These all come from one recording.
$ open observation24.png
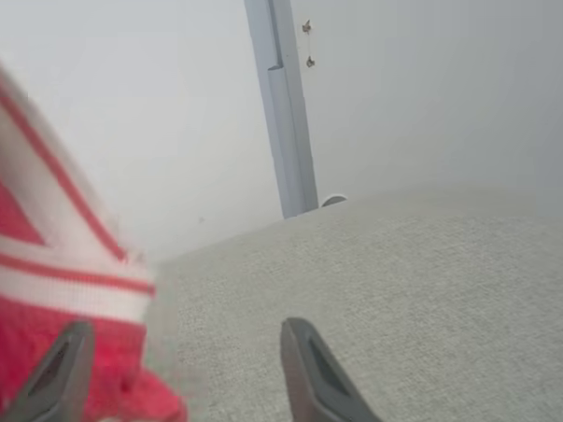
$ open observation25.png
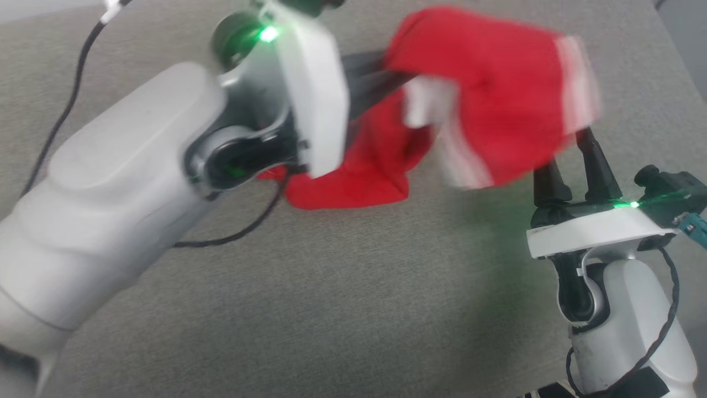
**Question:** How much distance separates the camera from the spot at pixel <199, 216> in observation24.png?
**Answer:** Around 56.4 centimeters.

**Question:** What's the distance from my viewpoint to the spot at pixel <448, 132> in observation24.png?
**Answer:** The depth is 74.0 centimeters.

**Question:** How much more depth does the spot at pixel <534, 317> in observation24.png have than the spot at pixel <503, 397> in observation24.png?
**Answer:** Something like 4.4 centimeters.

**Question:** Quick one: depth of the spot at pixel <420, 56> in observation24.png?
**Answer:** It's about 67.7 centimeters away.

